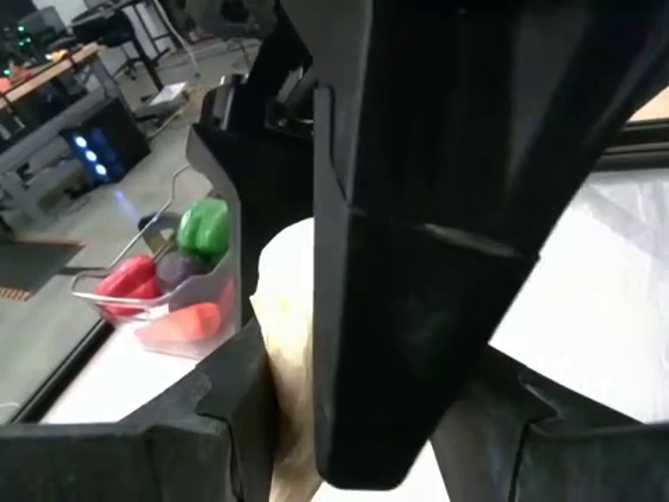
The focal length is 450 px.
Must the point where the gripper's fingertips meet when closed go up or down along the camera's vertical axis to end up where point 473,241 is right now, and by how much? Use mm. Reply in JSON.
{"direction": "up", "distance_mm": 21}

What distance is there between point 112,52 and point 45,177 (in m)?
1.627

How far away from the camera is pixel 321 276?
0.209 ft

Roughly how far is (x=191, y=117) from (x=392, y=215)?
4490 mm

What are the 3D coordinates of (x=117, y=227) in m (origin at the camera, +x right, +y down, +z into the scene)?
(-1.437, -0.152, 2.898)

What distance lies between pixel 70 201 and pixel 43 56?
1169 mm

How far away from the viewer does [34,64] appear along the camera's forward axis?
335.2 centimetres

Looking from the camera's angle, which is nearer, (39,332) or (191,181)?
(39,332)

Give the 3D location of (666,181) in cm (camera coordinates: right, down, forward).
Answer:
(33.6, -7.0, 47.6)

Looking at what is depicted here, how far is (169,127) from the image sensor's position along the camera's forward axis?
415.3cm

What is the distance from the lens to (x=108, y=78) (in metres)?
3.642

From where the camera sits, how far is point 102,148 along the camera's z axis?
3.394 m

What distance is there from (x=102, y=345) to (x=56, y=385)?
2.72 inches

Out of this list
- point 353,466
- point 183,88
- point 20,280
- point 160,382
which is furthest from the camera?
point 183,88

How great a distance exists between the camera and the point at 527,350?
38.1 cm

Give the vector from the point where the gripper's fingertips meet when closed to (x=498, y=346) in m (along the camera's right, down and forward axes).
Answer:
(0.135, 0.061, 0.281)

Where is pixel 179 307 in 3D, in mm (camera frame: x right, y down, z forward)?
(-164, 59, 464)

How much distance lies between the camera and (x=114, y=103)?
3.474 meters

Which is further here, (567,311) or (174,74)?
(174,74)

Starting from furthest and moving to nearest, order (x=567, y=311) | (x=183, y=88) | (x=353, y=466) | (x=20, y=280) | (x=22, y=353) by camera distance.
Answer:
(x=183, y=88), (x=20, y=280), (x=22, y=353), (x=567, y=311), (x=353, y=466)

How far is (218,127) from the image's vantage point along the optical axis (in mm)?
137

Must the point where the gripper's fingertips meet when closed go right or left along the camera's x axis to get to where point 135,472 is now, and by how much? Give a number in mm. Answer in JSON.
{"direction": "left", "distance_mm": 19}

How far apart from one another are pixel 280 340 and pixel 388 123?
4.5cm

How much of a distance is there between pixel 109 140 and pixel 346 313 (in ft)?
12.804

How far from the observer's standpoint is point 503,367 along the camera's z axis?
0.076 m

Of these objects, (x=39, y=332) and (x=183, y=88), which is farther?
(x=183, y=88)

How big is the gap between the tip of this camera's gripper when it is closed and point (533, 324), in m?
0.336
